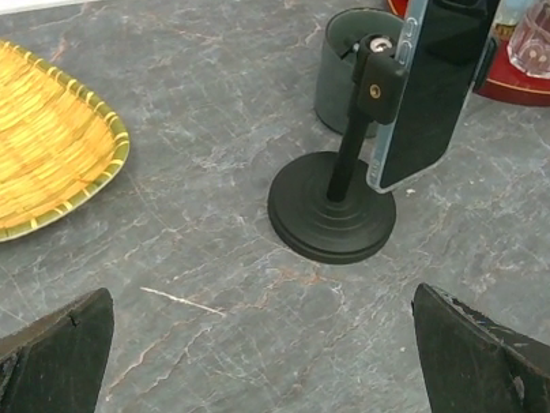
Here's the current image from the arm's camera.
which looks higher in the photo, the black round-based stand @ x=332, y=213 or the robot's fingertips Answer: the black round-based stand @ x=332, y=213
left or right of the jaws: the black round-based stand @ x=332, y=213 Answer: right
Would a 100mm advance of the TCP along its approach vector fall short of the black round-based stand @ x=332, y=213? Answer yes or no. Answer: yes
